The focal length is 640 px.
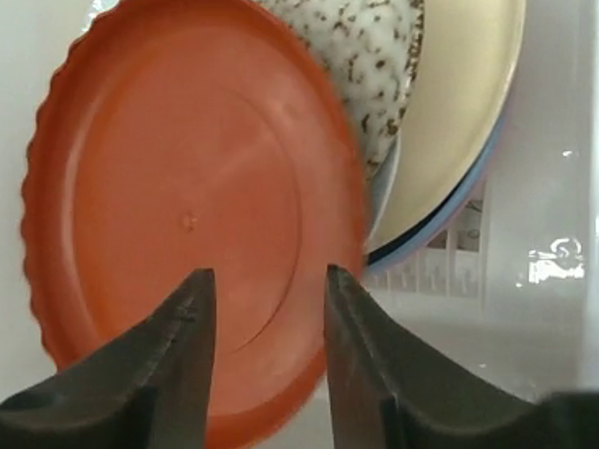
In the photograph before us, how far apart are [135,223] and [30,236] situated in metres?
0.056

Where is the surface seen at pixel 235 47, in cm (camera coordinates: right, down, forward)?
(-2.3, -6.3, 22.4)

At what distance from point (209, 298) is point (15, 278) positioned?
213mm

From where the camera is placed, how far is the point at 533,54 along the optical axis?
0.301 metres

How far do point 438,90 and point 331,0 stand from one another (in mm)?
56

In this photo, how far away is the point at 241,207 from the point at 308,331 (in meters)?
0.051

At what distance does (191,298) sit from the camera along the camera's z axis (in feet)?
0.392

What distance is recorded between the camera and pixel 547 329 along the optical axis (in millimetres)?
291

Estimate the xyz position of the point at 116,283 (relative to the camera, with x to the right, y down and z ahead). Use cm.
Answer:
(-7.7, 2.5, 26.9)

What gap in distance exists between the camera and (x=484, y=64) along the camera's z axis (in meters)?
0.232

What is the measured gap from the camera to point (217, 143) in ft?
0.770

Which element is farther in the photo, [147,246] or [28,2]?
[28,2]

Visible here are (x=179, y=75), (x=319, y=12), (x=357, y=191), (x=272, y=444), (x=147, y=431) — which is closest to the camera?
(x=147, y=431)

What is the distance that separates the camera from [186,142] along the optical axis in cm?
24.5

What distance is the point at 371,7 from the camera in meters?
0.207

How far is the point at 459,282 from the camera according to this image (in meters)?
0.308

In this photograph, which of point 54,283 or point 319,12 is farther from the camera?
point 54,283

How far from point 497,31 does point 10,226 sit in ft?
0.754

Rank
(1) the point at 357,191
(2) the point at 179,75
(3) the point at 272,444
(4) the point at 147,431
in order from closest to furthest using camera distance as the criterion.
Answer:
(4) the point at 147,431, (1) the point at 357,191, (2) the point at 179,75, (3) the point at 272,444

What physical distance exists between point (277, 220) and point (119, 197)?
85mm

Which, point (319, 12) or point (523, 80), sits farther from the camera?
point (523, 80)

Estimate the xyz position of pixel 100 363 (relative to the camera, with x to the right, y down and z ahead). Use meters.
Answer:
(-0.028, 0.019, 0.089)

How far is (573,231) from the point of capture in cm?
28.8
